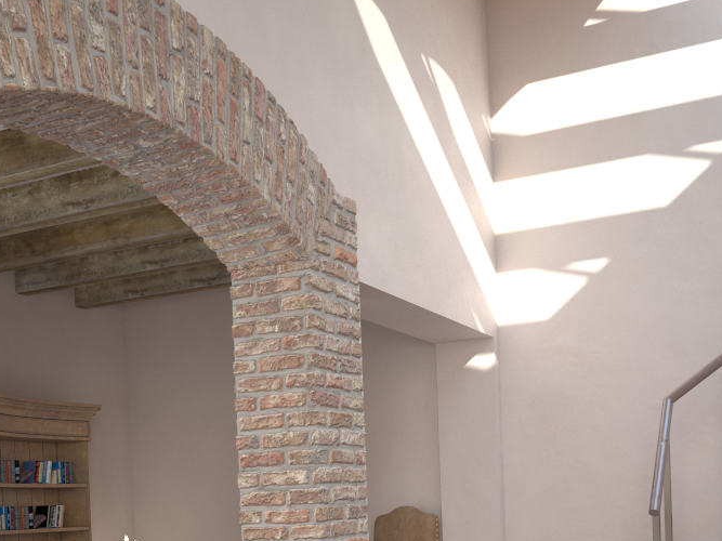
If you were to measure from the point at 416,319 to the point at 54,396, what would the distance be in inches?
108

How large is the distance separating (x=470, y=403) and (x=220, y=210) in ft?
8.57

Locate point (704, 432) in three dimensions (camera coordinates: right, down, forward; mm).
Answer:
(1935, 885, 5452)

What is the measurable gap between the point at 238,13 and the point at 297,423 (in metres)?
1.51

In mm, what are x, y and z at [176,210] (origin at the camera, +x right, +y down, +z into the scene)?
(-708, -216, 3987)

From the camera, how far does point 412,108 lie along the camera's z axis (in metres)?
5.32

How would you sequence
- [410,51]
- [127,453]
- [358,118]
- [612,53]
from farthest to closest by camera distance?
[127,453]
[612,53]
[410,51]
[358,118]

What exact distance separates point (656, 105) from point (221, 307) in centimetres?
314

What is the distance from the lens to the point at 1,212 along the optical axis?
5.22 metres

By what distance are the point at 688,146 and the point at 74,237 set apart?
347 centimetres

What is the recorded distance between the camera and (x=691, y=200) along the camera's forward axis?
5774 mm

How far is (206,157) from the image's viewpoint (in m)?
3.63

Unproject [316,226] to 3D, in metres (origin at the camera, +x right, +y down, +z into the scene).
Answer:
(-0.18, -0.17, 4.18)

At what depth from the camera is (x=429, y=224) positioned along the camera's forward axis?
5.32 metres

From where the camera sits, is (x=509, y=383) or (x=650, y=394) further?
(x=509, y=383)

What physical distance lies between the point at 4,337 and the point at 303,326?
313 cm

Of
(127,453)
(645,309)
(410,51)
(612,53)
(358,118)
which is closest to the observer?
(358,118)

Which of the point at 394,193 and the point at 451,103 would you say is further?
the point at 451,103

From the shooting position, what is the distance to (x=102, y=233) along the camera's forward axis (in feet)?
18.4

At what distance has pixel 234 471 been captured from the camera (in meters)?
6.83

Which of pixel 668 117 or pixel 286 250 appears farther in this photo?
pixel 668 117

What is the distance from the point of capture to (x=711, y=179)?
5749 mm

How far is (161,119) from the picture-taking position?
3.37 metres
